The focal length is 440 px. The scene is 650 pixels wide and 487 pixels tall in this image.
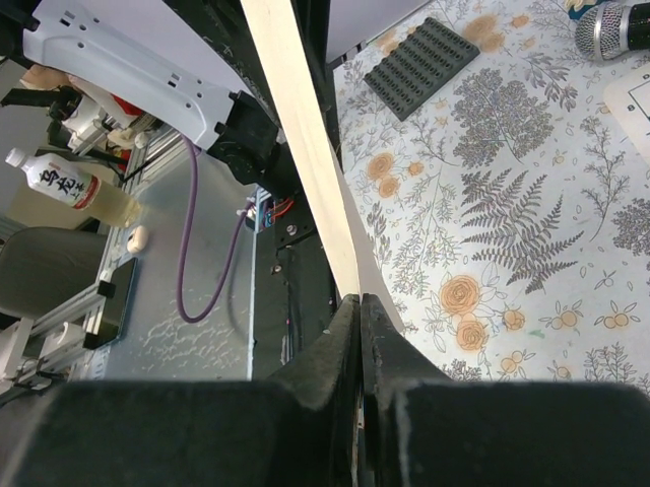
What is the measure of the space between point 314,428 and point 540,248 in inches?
14.89

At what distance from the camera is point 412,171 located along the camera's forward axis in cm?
51.0

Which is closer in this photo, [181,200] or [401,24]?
[401,24]

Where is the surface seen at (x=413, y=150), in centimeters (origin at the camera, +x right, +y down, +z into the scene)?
(10.8, -11.2, 52.5)

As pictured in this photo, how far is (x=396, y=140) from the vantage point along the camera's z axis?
1.809ft

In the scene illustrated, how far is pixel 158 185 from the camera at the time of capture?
95.5 cm

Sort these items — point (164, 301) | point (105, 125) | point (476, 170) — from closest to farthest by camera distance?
1. point (476, 170)
2. point (164, 301)
3. point (105, 125)

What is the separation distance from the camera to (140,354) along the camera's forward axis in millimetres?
696

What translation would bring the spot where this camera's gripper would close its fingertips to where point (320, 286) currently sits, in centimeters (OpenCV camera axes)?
(-1.7, 3.1, 37.2)

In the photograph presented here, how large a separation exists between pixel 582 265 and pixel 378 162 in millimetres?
284

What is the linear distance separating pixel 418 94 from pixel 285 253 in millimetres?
266

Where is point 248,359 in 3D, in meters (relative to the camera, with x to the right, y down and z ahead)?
(-0.091, 0.141, 0.540)

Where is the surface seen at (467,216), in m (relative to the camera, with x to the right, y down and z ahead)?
(0.145, -0.027, 0.435)

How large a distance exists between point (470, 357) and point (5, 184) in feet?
8.02

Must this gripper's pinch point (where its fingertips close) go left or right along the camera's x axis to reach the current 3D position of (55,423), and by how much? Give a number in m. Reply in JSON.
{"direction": "left", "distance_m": 0.032}

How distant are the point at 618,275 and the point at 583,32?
0.24m

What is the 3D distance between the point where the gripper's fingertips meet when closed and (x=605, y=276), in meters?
0.28

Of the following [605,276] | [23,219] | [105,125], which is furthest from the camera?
[23,219]

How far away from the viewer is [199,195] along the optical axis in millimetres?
821

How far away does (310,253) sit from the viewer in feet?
1.83

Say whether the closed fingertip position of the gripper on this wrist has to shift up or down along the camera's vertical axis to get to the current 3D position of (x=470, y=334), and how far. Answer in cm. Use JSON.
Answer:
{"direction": "down", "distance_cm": 6.1}

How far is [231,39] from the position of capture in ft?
0.81

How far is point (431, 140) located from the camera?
1.685ft

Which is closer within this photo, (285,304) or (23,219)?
(285,304)

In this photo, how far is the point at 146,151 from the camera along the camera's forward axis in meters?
1.10

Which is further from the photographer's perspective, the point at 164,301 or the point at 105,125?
the point at 105,125
